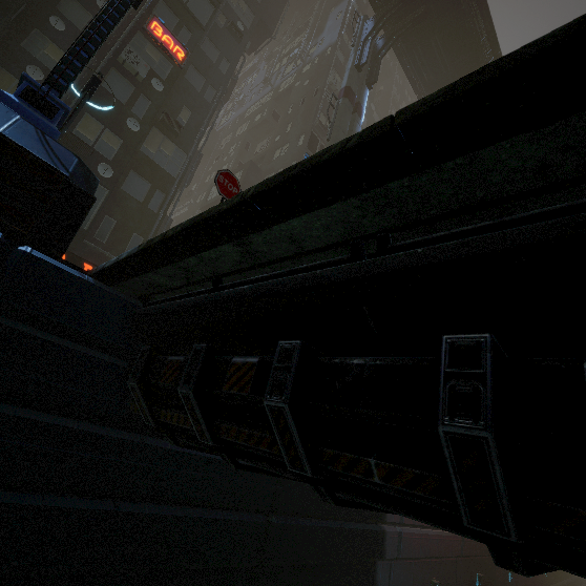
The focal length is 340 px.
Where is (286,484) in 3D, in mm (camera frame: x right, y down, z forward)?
(-171, 4104, 7114)

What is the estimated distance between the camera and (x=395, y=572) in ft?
33.9

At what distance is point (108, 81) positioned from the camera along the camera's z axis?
1545 cm

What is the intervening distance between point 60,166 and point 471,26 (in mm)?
28292

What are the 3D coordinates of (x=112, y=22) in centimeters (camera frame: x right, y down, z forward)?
(-385, -574, 706)

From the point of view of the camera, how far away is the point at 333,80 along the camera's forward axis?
30.0 m

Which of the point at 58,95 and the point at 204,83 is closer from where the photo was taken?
the point at 58,95

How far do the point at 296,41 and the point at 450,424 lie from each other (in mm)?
49322

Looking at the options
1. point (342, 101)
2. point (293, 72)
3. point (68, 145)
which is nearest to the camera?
point (68, 145)

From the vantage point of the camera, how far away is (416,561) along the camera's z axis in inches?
450

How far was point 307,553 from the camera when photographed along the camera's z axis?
7321 mm

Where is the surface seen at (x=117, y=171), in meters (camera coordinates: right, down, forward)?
(-8.07, -5.53, 15.05)

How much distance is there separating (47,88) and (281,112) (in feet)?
114

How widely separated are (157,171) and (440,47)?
853 inches

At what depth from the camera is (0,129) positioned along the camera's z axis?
15.1 ft

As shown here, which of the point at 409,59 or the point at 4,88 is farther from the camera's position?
the point at 409,59

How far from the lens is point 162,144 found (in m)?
18.8

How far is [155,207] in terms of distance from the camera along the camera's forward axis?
710 inches

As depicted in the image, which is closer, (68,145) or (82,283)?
(82,283)

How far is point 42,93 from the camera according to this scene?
570 cm

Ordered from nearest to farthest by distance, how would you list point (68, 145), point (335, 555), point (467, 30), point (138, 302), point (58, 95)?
point (138, 302) → point (58, 95) → point (335, 555) → point (68, 145) → point (467, 30)

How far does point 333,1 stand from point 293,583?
49.5 metres

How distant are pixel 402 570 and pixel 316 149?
26545mm
